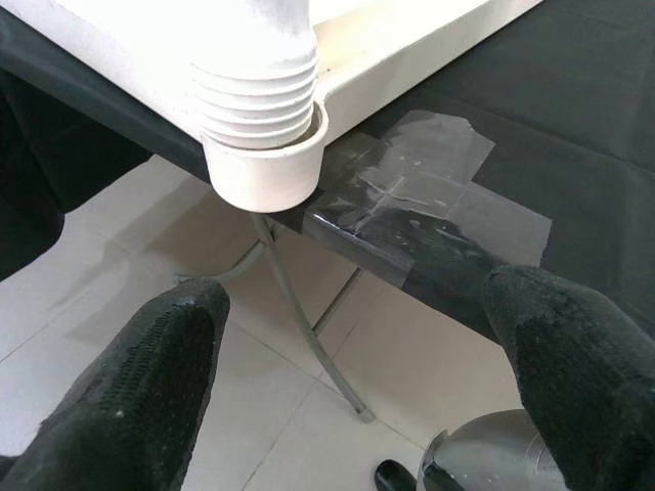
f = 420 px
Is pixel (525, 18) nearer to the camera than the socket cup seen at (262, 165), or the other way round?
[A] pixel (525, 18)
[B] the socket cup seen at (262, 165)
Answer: [B]
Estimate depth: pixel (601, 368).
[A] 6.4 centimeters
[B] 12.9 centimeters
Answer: [A]
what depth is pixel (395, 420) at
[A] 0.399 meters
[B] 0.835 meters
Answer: [B]
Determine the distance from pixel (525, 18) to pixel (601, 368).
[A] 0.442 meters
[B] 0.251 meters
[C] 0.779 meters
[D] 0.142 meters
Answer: [A]
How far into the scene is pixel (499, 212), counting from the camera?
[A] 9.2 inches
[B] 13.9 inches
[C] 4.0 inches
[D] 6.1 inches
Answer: [A]
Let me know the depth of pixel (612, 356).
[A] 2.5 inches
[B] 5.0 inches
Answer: [A]
